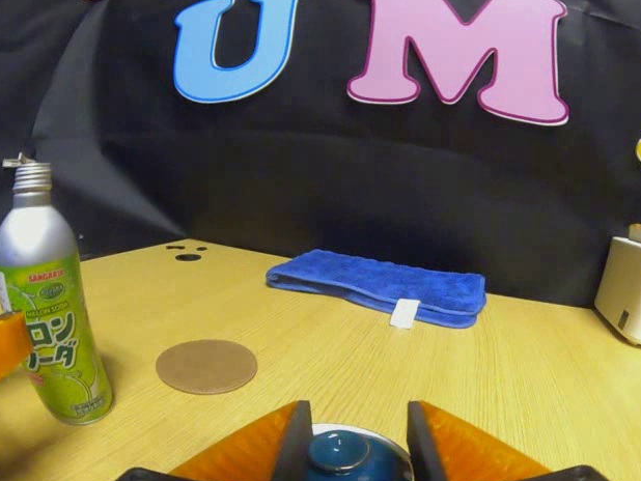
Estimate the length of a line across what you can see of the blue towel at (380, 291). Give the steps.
Real span ≈ 36.3 cm
Edge pixels: (265, 274), (483, 308)
Span in pixels = √((483 − 265)² + (308 − 274)²) = 221 px
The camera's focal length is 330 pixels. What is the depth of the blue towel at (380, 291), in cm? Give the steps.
Depth = focal length × real span ÷ span in pixels = 330 × 36.3 ÷ 221 = 54.2 cm
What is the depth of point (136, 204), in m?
0.76
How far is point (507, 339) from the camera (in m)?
0.41
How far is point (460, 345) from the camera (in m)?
0.39
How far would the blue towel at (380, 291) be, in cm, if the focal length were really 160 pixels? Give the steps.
Depth = focal length × real span ÷ span in pixels = 160 × 36.3 ÷ 221 = 26.3 cm
